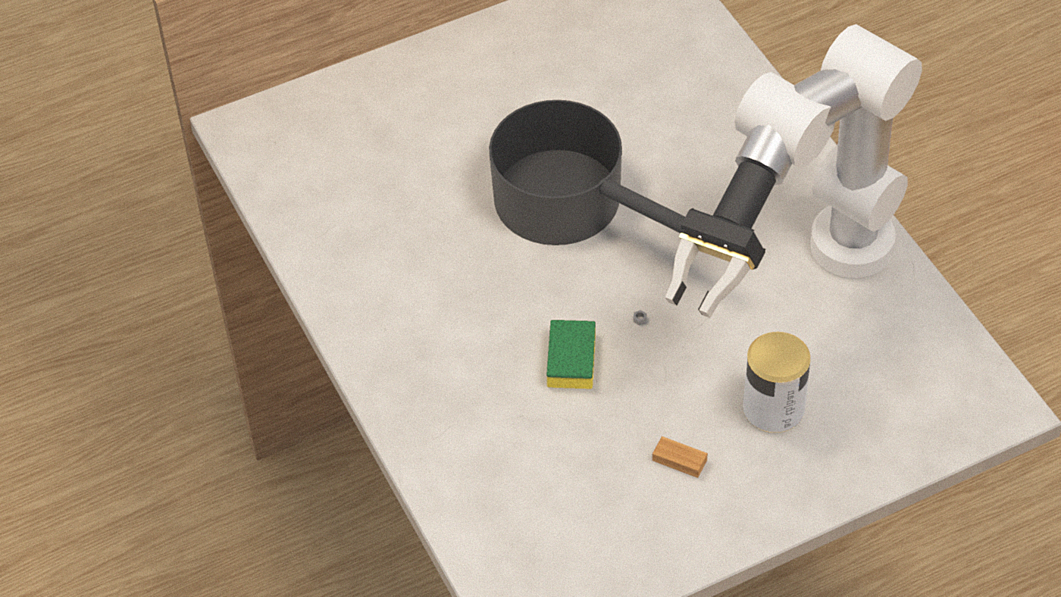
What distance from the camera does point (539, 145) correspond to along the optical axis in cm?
293.4

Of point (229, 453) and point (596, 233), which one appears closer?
point (596, 233)

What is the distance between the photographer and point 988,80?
413.0 centimetres

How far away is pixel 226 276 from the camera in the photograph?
10.750 feet

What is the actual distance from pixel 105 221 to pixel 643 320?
1.522 metres

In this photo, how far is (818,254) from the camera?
2802 mm

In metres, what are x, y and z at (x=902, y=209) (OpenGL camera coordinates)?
(0.661, 0.158, -3.939)

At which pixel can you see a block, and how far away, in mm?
(680,457), 2618 mm

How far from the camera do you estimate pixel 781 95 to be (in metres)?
2.551

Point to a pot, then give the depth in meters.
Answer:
[562, 174], 2.918 meters

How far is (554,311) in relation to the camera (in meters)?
2.781

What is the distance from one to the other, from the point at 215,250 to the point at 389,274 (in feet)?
1.597

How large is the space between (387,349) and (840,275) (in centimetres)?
57.8

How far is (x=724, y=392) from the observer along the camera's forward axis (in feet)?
8.842

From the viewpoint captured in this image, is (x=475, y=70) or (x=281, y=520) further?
(x=281, y=520)

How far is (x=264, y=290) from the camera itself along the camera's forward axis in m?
3.338

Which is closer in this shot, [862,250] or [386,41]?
[862,250]

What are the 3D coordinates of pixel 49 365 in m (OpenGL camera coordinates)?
(-0.818, -0.114, -3.775)

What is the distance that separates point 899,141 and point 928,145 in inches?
2.11
